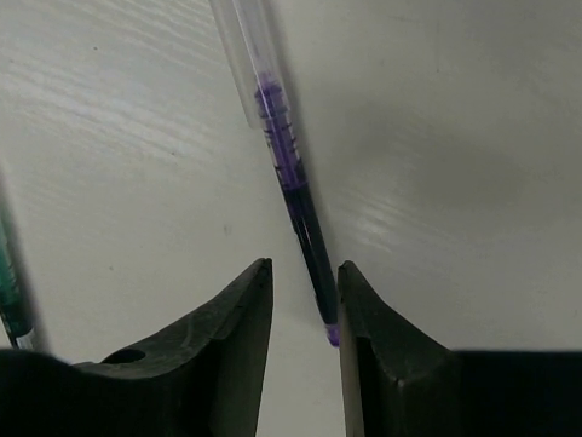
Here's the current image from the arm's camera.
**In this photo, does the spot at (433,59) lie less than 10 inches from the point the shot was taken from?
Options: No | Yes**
Yes

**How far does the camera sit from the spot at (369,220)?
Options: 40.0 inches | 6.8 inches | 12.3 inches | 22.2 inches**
6.8 inches

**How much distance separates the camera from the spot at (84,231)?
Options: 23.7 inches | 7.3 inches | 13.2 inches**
7.3 inches

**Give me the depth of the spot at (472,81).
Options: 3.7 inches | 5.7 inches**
5.7 inches

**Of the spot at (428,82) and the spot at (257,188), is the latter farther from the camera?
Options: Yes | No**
Yes

